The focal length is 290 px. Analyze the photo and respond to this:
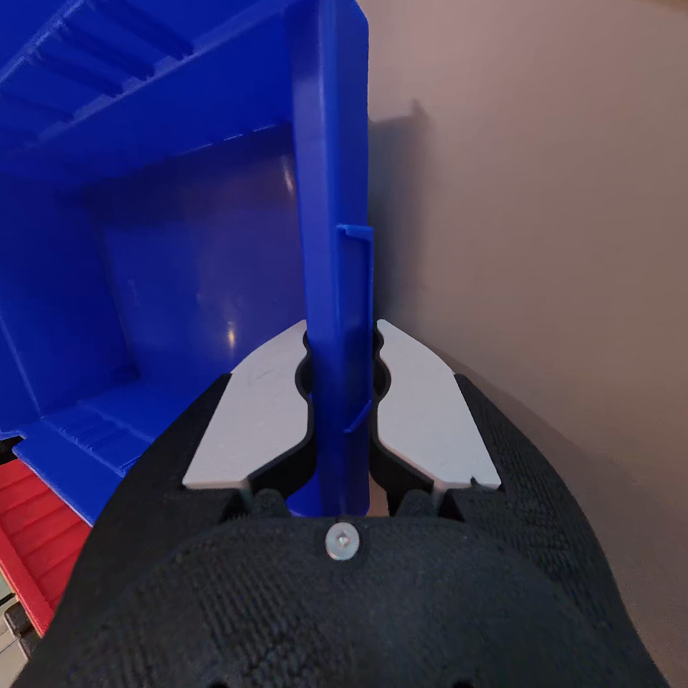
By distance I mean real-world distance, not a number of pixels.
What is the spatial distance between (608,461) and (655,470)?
0.044 feet

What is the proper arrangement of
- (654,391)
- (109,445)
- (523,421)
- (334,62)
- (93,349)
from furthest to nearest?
(93,349) → (109,445) → (523,421) → (654,391) → (334,62)

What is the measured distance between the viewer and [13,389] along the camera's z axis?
8.93 inches

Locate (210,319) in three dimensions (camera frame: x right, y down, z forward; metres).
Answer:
(-0.097, -0.018, 0.210)

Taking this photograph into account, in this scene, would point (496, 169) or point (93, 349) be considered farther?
point (93, 349)

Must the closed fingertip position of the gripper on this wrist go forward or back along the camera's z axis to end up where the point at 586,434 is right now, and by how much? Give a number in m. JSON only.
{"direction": "back", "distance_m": 0.027}

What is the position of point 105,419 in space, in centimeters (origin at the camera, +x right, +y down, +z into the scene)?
(-18.9, 6.0, 23.0)

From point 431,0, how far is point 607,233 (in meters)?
0.103

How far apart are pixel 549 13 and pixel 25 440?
0.366m

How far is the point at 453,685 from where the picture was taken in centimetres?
3.7

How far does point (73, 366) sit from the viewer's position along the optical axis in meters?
0.256

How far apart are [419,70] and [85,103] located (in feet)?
0.502

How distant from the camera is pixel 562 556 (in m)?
0.052

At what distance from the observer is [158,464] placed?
0.066 metres

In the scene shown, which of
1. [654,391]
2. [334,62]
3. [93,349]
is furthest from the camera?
[93,349]

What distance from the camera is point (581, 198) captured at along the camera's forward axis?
0.098m

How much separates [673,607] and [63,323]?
41.8cm

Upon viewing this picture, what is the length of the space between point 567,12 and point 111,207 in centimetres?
29.4

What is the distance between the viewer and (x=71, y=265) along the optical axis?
24.8cm

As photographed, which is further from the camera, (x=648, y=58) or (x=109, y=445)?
(x=109, y=445)

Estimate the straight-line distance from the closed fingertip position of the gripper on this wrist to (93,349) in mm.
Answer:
262

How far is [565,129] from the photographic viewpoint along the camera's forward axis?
9.5 centimetres

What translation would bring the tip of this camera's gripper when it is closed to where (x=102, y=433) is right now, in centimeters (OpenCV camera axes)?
(-17.7, 7.5, 6.8)

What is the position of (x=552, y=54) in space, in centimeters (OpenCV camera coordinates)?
(6.6, -9.2, 9.2)

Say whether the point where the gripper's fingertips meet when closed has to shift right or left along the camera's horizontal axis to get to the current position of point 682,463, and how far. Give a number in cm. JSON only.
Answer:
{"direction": "right", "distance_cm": 12.4}

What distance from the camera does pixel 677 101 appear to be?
83mm
